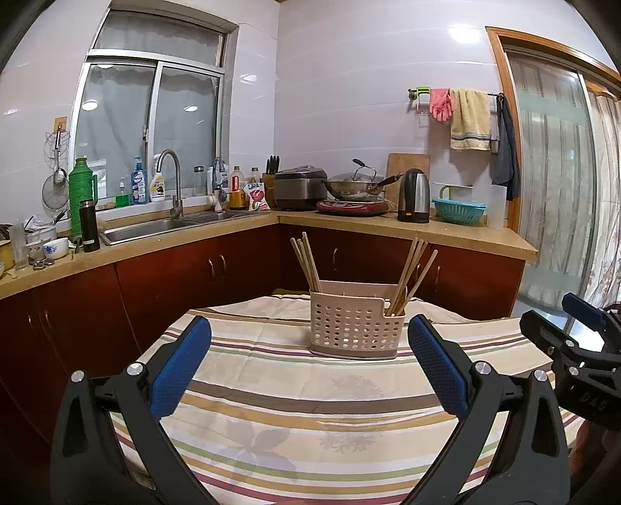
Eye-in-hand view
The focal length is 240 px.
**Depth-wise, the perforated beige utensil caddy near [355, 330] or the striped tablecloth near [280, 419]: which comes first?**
striped tablecloth

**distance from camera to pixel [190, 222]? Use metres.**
0.97

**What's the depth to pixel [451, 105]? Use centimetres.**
93

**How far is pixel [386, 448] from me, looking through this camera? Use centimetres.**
24

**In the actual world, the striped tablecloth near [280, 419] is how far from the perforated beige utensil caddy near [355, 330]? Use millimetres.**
216

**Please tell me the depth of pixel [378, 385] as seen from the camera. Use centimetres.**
37

